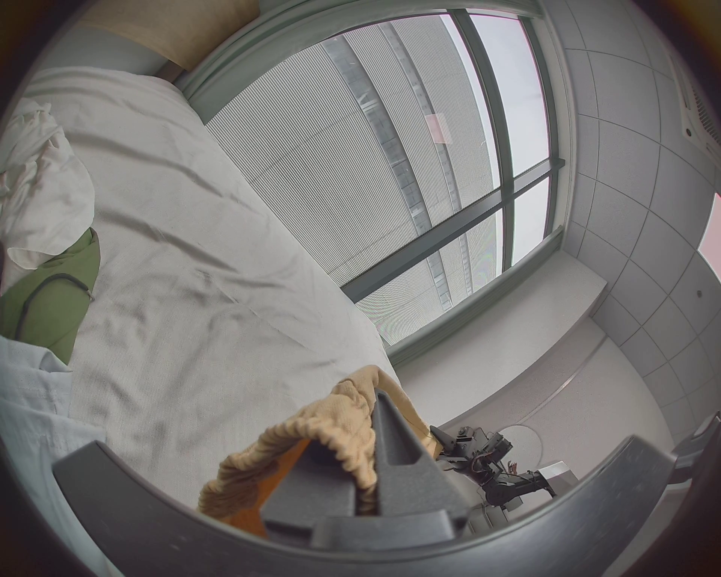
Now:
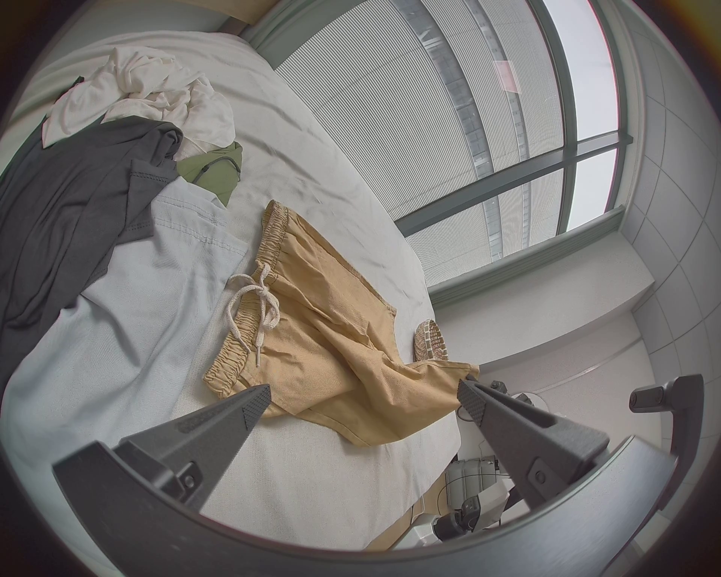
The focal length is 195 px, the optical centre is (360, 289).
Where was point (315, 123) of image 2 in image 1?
[243, 187]
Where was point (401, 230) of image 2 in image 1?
[350, 296]
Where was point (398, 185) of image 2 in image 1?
[340, 249]
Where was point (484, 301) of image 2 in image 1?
[445, 351]
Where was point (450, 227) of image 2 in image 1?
[398, 286]
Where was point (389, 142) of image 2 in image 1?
[327, 205]
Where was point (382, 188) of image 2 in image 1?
[324, 254]
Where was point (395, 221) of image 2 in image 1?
[343, 287]
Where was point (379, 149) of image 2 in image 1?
[317, 213]
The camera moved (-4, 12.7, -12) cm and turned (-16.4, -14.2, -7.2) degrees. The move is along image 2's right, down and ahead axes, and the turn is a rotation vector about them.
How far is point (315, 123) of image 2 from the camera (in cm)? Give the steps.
Same point in image 1: (243, 187)
Lens distortion: too large to triangulate
Depth by eye ≈ 73.2 cm
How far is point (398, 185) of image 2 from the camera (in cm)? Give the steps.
Same point in image 1: (340, 249)
Lens distortion: too large to triangulate
Depth by eye ≈ 125.2 cm
